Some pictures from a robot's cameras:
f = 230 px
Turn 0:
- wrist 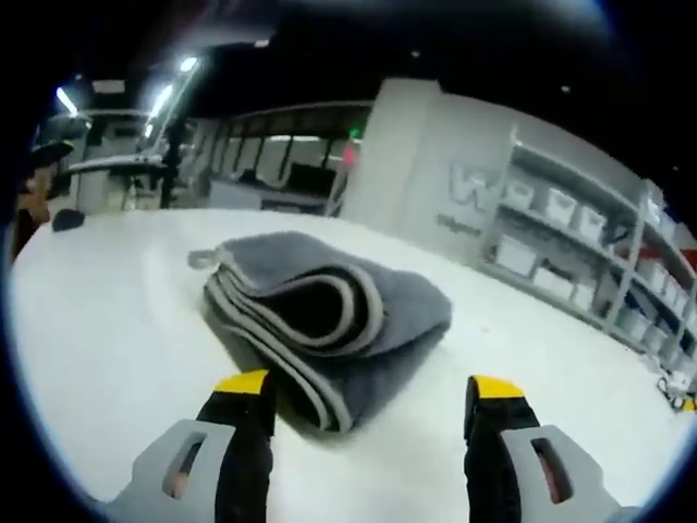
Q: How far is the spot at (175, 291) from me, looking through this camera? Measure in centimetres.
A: 17.4 cm
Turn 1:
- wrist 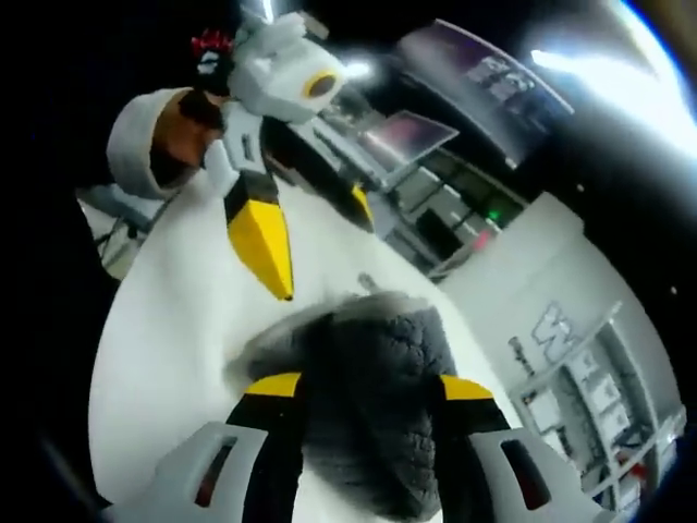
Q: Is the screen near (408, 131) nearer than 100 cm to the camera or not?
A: Yes
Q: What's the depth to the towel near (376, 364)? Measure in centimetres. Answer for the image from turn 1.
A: 11.4 cm
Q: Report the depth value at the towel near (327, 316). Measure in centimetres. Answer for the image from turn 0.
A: 11.7 cm
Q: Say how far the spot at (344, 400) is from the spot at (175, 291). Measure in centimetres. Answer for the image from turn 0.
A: 19.7 cm
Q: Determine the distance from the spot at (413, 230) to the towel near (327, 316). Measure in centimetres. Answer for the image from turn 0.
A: 253.7 cm
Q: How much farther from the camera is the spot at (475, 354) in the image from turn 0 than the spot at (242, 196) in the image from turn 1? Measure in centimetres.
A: 13.4 cm
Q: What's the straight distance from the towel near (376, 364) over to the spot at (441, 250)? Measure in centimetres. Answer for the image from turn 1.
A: 310.4 cm
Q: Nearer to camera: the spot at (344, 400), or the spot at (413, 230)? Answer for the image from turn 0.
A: The spot at (344, 400)
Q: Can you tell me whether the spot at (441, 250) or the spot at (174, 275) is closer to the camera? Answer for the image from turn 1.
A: The spot at (174, 275)
